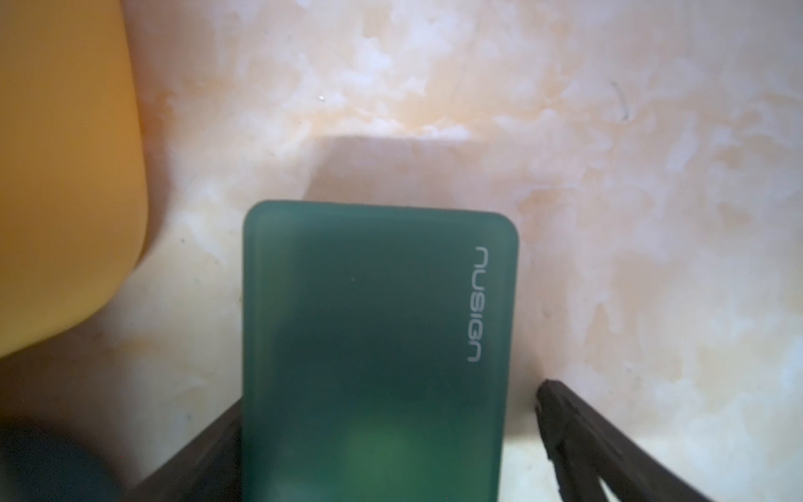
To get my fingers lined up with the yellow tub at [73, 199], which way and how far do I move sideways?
Left 74 millimeters
